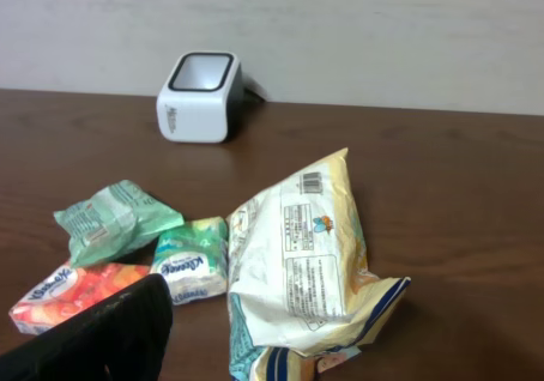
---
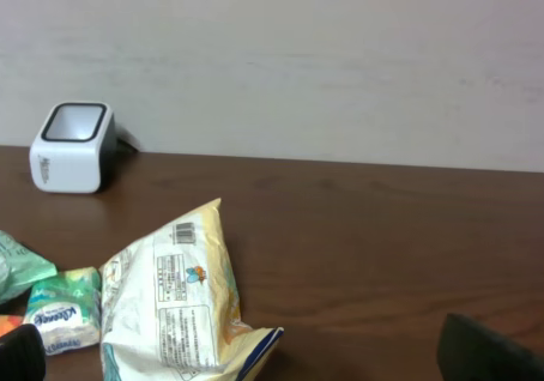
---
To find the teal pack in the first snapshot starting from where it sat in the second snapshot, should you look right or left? right
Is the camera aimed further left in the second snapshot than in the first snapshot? no
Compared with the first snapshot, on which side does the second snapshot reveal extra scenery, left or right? right
